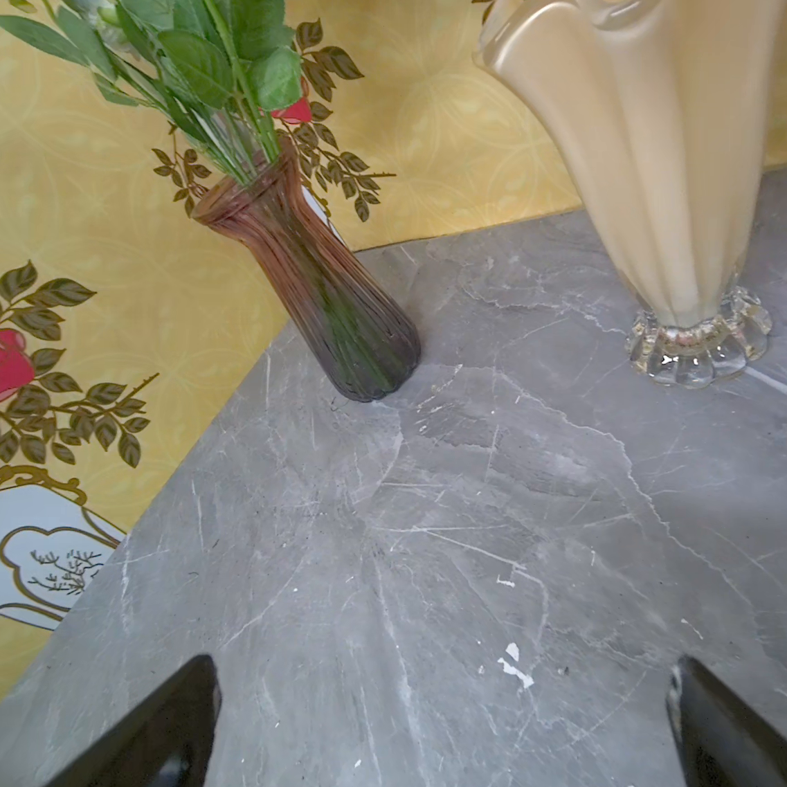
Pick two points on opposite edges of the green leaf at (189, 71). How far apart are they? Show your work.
Real size ≈ 3.4 cm
Opposite edges: (179, 89), (208, 42)
Size in the image = sqrt((208 - 179)^2 + (89 - 42)^2) = 55 px
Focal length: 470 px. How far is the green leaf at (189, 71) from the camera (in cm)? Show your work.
Depth = focal length * real size / size in the image = 470 * 3.4 / 55 = 29.1 cm
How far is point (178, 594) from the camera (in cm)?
45.1
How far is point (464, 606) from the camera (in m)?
0.30
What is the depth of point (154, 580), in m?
0.48
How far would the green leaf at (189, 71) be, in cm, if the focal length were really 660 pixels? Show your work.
Depth = focal length * real size / size in the image = 660 * 3.4 / 55 = 40.8 cm
